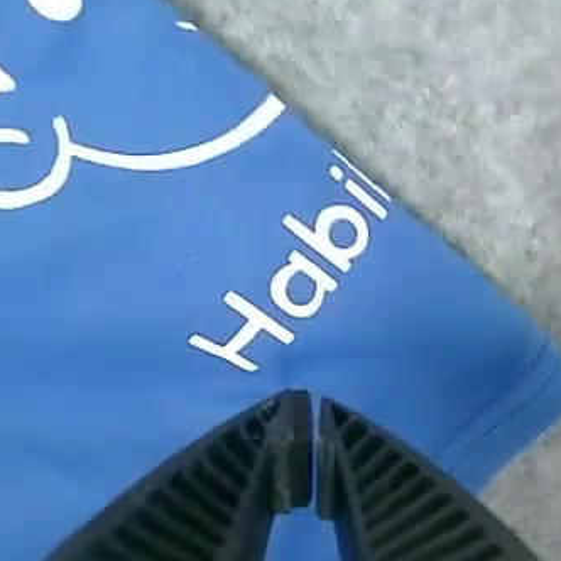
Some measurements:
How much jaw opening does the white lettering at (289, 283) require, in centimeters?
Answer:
1.5 cm
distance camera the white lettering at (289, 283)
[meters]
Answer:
0.196 m
